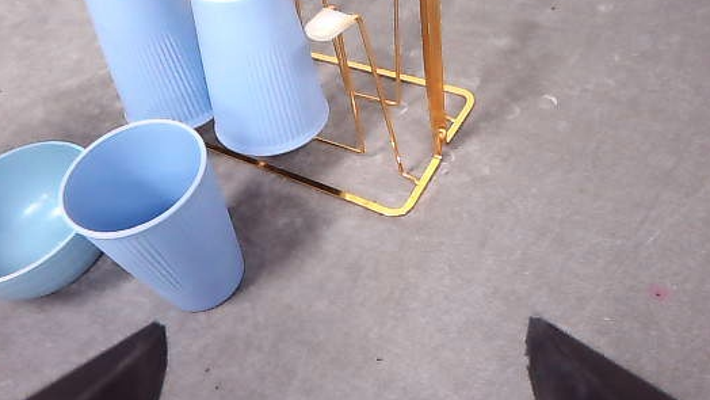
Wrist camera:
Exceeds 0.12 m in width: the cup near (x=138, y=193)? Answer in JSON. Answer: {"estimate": false}
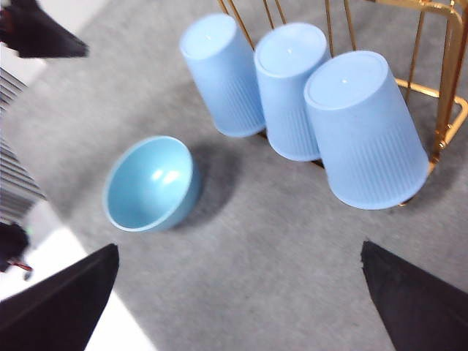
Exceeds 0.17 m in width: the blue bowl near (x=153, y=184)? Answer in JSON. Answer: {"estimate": false}
